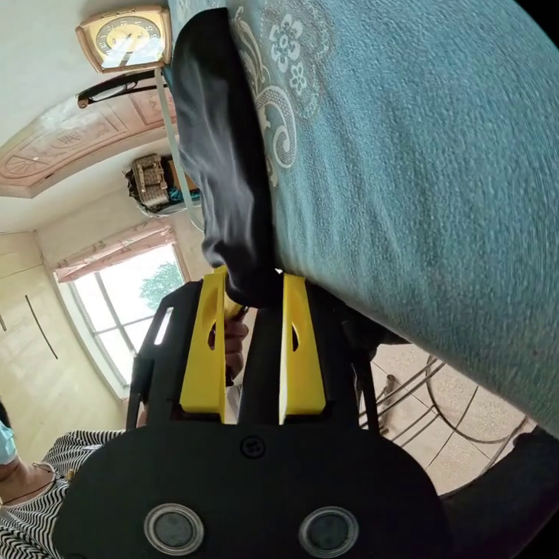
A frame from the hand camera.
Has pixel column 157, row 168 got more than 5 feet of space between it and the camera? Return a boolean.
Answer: True
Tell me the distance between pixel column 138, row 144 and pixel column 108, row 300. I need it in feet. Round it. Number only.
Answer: 8
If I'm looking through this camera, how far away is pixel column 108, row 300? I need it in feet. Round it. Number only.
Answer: 9
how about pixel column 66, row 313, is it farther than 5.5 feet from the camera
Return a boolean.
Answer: True
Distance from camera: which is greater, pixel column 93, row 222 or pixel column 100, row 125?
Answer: pixel column 93, row 222
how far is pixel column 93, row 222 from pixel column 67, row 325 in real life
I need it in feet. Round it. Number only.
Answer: 6
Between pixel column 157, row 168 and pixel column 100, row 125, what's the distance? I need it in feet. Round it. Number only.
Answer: 3
